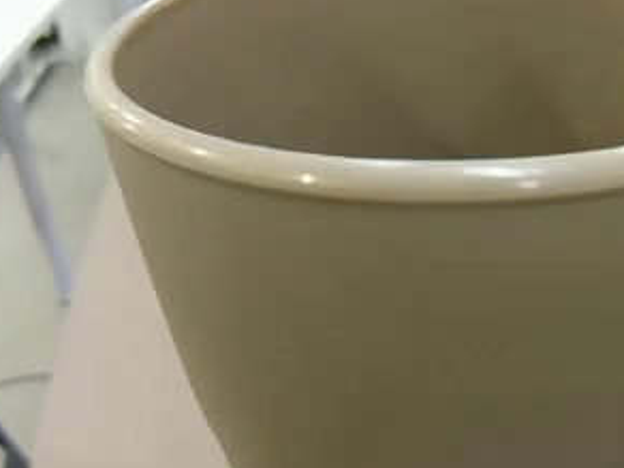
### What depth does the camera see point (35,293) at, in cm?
186.7 centimetres

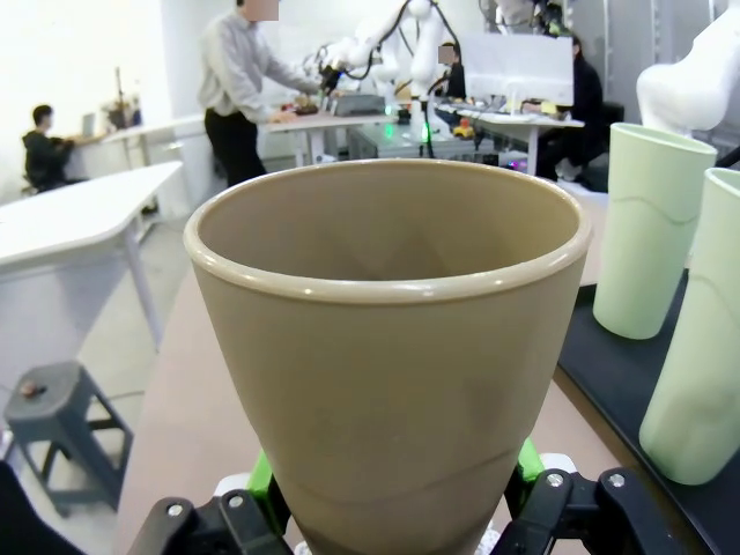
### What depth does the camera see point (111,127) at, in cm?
309.2 centimetres

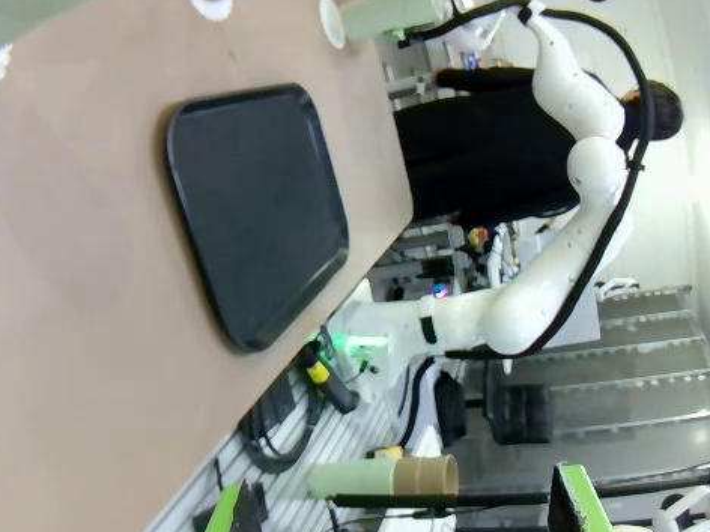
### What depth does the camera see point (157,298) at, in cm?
44.7 centimetres

